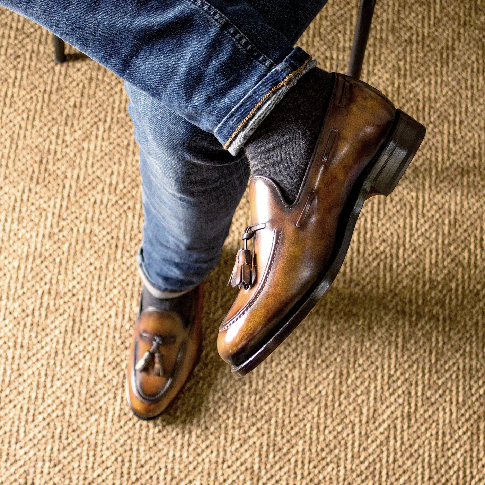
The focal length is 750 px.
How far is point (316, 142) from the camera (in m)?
0.718
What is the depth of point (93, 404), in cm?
112.8
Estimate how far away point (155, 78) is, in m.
0.647
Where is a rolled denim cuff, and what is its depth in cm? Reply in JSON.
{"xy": [262, 100], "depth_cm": 64.8}
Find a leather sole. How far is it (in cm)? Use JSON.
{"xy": [370, 179], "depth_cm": 74.9}
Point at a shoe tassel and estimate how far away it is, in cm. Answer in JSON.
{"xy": [244, 262], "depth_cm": 73.9}
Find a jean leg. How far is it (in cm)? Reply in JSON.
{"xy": [182, 195], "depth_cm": 82.8}
